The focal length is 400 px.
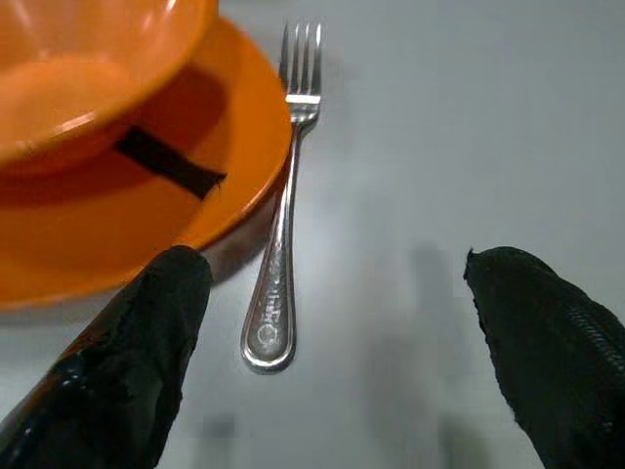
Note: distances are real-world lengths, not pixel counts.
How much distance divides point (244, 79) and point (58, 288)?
121 mm

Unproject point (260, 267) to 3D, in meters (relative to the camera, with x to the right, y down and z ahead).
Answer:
(-0.020, 0.014, 0.155)

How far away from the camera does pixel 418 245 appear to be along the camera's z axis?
0.17m

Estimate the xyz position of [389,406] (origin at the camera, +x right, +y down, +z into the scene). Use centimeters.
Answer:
(2.5, 5.8, 13.2)

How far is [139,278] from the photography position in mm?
78

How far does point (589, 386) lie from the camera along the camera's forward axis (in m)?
0.06

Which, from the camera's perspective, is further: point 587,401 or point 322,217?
point 322,217

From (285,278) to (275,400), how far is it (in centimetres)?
4.1

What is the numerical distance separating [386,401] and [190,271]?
8.4 centimetres

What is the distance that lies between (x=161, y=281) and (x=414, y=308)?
0.327 feet

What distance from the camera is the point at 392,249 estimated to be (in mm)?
163

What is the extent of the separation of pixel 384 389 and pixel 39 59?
0.22m

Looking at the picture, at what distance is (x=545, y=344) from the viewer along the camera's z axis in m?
0.07

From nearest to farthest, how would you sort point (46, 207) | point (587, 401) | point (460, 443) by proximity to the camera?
point (587, 401), point (460, 443), point (46, 207)

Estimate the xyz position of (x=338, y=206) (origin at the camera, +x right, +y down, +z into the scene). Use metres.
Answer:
(0.011, -0.011, 0.174)

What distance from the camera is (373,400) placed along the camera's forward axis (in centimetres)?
13.3

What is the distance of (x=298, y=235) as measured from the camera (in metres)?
0.17

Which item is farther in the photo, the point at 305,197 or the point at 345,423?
the point at 305,197

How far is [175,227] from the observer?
15.8cm

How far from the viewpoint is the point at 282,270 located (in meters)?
0.15

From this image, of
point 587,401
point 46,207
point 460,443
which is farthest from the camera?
point 46,207

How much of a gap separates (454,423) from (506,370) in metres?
0.06

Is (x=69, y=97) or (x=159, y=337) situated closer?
(x=159, y=337)
